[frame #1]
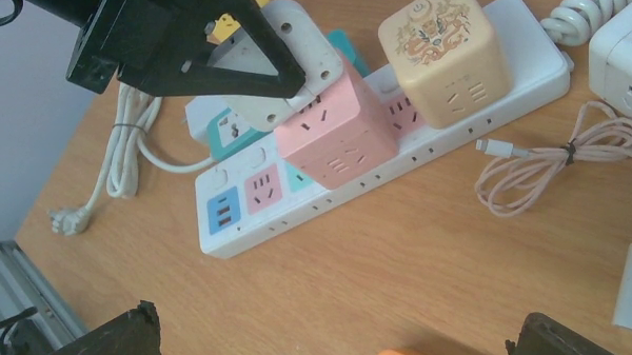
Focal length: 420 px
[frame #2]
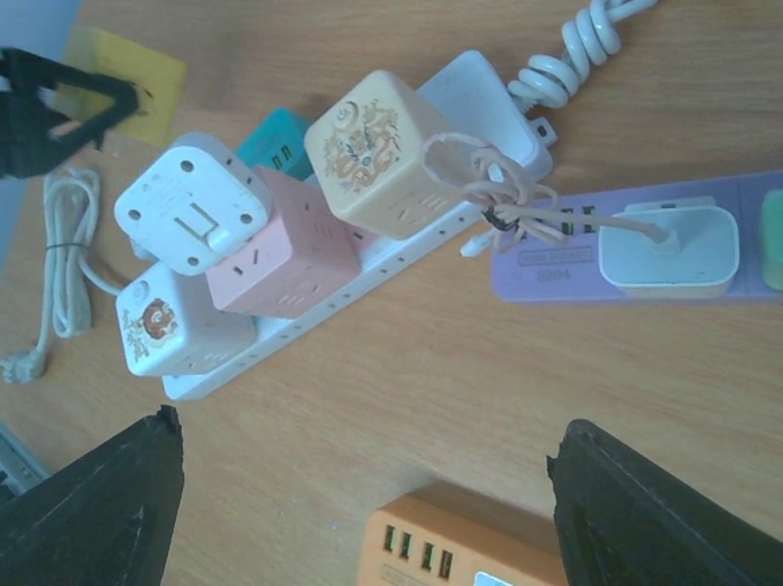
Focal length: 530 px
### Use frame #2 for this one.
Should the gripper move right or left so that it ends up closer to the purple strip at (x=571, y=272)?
Right

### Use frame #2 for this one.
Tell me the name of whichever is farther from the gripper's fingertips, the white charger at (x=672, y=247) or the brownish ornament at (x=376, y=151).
The brownish ornament

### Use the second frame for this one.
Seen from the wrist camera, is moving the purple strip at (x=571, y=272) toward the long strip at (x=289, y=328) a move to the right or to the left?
Left

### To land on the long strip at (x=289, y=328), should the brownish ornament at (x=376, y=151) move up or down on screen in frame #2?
Down

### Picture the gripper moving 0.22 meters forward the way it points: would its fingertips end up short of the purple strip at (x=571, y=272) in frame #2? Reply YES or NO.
NO

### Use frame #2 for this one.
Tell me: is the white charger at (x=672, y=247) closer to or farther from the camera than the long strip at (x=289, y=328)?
Closer

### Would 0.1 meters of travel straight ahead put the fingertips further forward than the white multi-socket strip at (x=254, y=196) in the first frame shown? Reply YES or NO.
NO

